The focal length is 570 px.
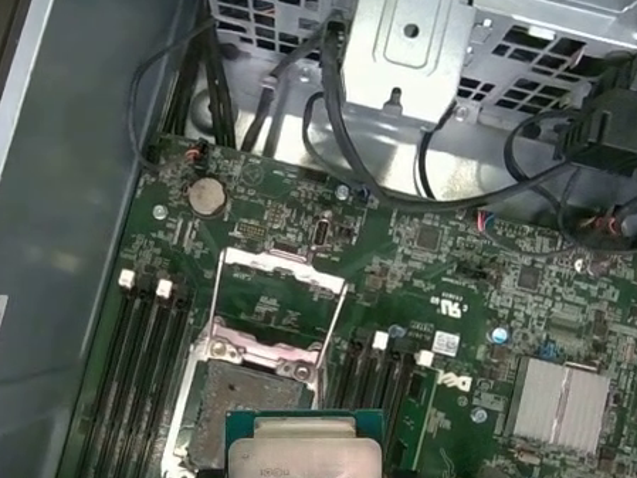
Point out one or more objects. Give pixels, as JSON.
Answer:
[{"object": "cpu cover", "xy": [281, 261]}]

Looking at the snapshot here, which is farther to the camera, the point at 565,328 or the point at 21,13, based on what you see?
the point at 565,328

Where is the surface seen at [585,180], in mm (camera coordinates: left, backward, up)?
(-150, -331, 32)

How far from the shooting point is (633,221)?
332mm

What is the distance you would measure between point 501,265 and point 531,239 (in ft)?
0.07

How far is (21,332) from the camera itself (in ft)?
0.70

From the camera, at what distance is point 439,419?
30.1 cm

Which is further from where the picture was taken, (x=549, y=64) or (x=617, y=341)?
(x=617, y=341)

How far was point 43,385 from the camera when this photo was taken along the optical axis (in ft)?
0.81

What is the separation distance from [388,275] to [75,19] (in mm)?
195

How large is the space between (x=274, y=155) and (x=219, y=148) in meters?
0.03

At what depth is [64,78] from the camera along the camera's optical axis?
0.628 feet

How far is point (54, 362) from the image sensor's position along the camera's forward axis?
254 mm

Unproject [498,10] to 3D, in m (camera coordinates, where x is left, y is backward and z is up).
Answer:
(-0.075, -0.247, 0.095)

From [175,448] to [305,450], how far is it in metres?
0.16

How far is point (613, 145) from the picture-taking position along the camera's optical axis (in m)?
0.25

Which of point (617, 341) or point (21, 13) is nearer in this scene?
point (21, 13)

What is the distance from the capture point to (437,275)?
31.1 centimetres
